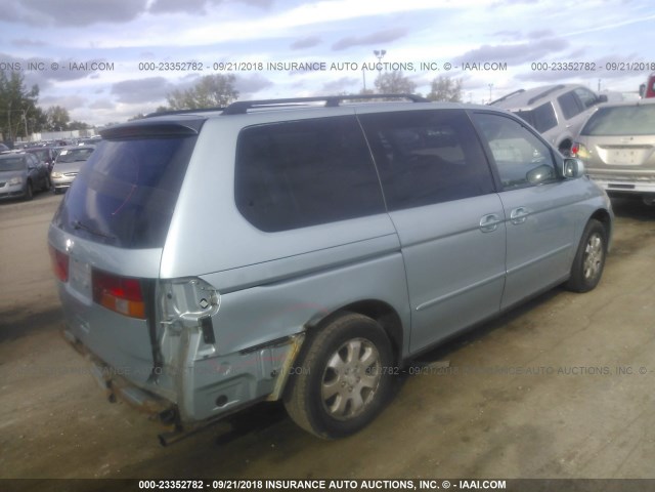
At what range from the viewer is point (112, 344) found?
274cm

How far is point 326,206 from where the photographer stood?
2895 mm

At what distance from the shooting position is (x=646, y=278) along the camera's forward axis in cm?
555

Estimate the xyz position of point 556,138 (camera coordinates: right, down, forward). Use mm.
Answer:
(4358, -2038, 10305)

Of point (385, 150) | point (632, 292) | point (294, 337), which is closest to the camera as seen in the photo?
point (294, 337)

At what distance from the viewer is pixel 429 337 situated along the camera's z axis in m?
3.50

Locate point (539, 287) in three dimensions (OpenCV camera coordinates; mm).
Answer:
(1738, 339, 4426)

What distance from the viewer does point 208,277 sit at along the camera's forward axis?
7.81 feet

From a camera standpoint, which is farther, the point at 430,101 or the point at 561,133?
the point at 561,133

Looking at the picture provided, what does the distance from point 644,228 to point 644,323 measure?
4.03m

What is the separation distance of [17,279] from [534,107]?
30.0 feet

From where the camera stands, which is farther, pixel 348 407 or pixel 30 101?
pixel 30 101

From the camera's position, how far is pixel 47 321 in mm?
5203

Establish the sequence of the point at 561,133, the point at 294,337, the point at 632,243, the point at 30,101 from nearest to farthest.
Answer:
the point at 294,337
the point at 632,243
the point at 561,133
the point at 30,101

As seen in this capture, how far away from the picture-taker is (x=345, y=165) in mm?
3068

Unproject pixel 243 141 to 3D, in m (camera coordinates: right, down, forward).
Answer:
(-0.42, -0.52, 2.69)

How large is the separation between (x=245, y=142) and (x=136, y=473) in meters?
1.85

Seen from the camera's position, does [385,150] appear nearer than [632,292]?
Yes

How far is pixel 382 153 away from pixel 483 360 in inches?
69.6

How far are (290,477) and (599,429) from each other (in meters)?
1.75

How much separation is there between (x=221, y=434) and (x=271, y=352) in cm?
93

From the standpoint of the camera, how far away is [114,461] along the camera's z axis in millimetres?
3006

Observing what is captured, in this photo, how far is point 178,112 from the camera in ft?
11.5
